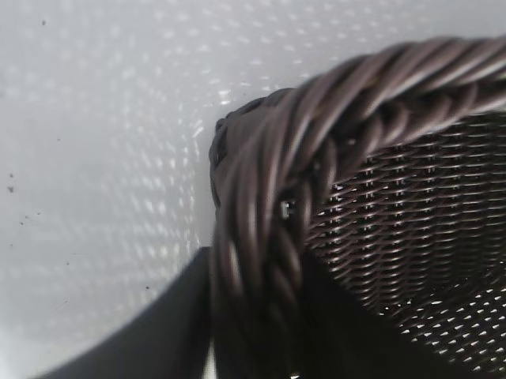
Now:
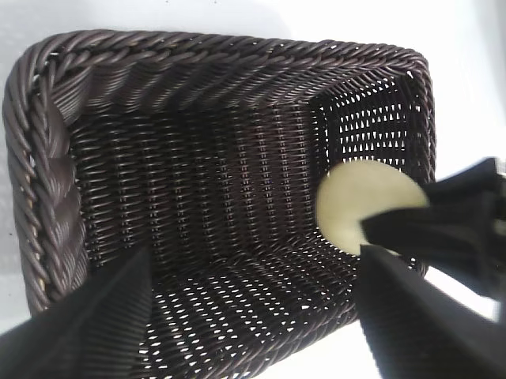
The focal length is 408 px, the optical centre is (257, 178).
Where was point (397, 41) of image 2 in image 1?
out of view
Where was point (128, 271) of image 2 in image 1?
on the gripper
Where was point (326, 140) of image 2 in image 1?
out of view
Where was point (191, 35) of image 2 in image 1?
out of view
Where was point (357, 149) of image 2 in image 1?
out of view
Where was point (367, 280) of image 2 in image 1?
on the gripper
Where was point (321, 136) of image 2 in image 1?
out of view
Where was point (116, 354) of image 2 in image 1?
on the gripper
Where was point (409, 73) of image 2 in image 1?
out of view
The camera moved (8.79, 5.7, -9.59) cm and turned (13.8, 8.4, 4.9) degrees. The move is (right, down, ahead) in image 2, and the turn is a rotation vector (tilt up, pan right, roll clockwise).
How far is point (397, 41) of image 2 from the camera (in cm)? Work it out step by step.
In image 1: out of view, so can't triangulate
Depth by eye ≈ 42.5 cm
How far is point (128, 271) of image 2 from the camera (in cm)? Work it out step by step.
In image 1: it moves with the camera, so can't triangulate
Depth by eye ≈ 9.8 cm
